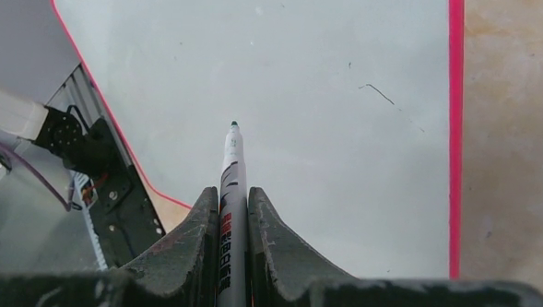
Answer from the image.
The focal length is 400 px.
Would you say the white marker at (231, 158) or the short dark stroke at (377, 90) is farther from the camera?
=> The short dark stroke.
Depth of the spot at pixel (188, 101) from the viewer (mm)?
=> Looks like 370 mm.
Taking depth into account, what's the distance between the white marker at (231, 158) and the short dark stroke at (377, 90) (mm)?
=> ~118 mm
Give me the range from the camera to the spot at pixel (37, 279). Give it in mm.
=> About 33 mm.
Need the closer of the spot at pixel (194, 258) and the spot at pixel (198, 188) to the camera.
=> The spot at pixel (194, 258), it seems.
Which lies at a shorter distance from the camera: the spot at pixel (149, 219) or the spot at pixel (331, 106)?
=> It's the spot at pixel (331, 106).
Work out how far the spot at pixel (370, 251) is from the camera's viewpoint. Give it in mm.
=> Depth: 343 mm.
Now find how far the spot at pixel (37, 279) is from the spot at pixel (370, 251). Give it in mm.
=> They're about 335 mm apart.
